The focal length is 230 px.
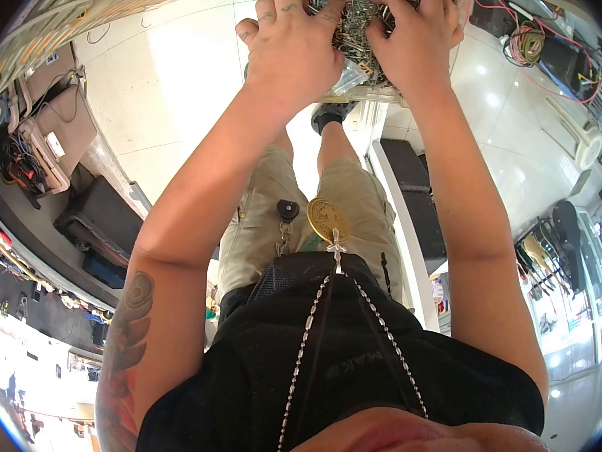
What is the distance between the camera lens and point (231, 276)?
439mm

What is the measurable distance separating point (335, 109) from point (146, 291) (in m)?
0.879

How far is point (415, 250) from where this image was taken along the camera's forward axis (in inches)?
25.99

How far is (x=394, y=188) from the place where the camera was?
31.90 inches

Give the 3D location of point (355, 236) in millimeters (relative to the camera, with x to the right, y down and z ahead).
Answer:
(113, 22, 470)

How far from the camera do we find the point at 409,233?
2.262 feet

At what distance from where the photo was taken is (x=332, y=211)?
196 millimetres

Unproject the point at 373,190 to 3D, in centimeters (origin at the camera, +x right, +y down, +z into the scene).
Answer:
(18.2, -9.0, 56.0)

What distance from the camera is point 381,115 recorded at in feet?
2.906

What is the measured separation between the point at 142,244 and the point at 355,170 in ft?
1.706

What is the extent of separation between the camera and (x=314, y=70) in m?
0.193

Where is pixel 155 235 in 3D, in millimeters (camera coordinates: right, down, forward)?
(-163, 10, 221)

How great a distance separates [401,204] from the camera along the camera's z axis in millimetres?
770

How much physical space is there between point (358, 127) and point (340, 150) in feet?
1.135

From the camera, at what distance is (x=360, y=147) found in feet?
3.358

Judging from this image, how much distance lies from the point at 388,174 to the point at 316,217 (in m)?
0.784
